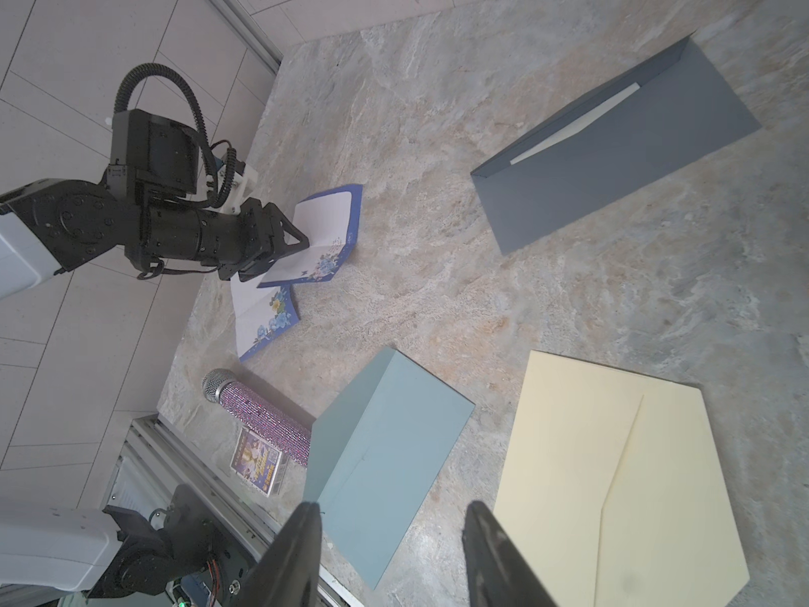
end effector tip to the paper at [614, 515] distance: 28 cm
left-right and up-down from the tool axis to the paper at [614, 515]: right 19 cm and down 17 cm
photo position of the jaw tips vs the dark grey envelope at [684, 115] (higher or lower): lower
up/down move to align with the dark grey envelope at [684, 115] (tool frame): up 11 cm
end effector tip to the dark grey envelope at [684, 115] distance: 42 cm
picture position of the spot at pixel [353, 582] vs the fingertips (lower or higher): lower
